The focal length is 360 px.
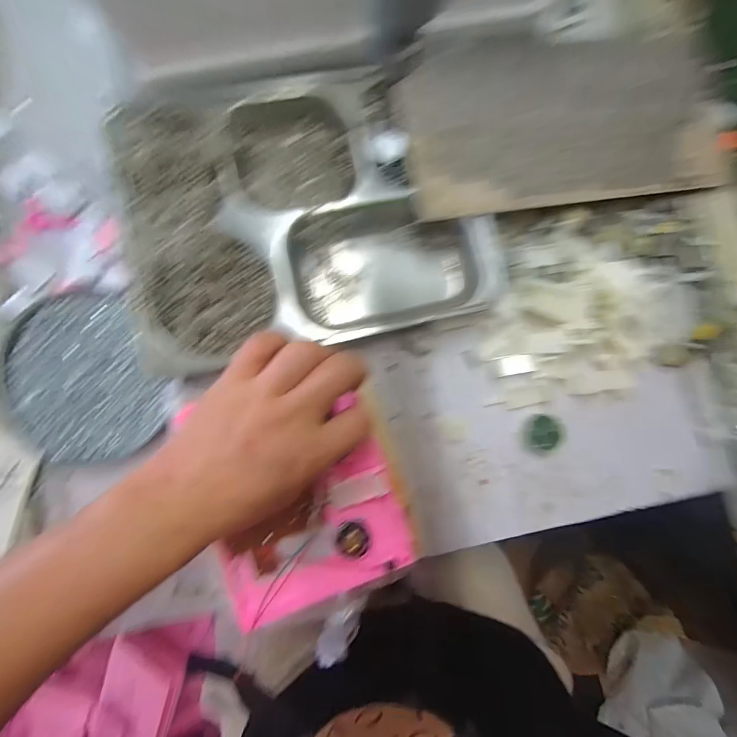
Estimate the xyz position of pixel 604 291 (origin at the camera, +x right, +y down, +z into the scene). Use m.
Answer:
(0.201, -0.065, 0.305)

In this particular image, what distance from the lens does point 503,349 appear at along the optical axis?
1.052 ft

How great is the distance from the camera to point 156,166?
0.266 metres

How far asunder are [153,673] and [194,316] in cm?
63.2

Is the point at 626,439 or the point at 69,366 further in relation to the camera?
the point at 626,439

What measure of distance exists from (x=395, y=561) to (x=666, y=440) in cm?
27.5

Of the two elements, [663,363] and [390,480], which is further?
[663,363]

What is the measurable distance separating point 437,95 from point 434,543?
0.371 m

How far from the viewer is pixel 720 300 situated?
338 millimetres

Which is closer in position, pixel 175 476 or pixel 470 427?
pixel 175 476

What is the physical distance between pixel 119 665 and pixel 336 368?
2.327 feet

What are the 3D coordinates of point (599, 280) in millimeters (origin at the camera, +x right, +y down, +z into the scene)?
(196, -75, 305)

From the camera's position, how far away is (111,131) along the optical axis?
0.880 feet

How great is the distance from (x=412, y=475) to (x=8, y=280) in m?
0.379

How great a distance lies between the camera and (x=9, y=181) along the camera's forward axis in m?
0.297

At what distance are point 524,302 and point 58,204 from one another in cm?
40.7

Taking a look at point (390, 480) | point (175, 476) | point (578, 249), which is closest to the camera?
point (175, 476)

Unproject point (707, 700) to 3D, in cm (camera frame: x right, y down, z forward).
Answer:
(42.4, 41.6, 45.0)

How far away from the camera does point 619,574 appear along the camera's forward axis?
0.633m

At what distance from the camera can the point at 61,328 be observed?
0.287m

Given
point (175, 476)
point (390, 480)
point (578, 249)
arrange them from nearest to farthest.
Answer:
1. point (175, 476)
2. point (390, 480)
3. point (578, 249)

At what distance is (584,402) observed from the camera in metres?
0.321

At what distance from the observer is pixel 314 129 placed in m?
0.307
